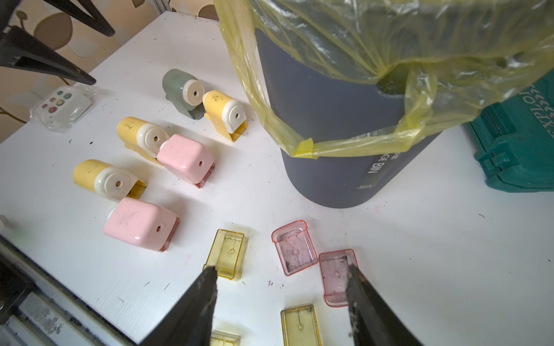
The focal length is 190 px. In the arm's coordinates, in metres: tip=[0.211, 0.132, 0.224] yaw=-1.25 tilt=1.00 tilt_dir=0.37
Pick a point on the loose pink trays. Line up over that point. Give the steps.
Loose pink trays: pixel (295, 248)
Going straight down, the gripper lands at: (293, 288)
Offset right in the picture ≈ 0.005 m
Offset up in the picture ≈ 0.050 m
Picture right, in the arm's axes = (cos(yaw), sin(yaw)) = (cos(-1.25), sin(-1.25)) = (0.315, -0.949)
Picture up, in the arm's axes = (-sin(yaw), cos(yaw)) = (0.949, 0.315)
Move = offset right · picture right + offset up · picture up = 0.005 · (0.315, -0.949) + 0.050 · (0.949, 0.315) = (0.049, 0.011) m
New position = tip + move = (0.211, 0.132) + (0.049, 0.011) = (0.260, 0.143) m
Distance to move = √(0.049² + 0.011²) = 0.050 m
Lined up already (within 0.02 m)? 0.050 ≥ 0.02, so no
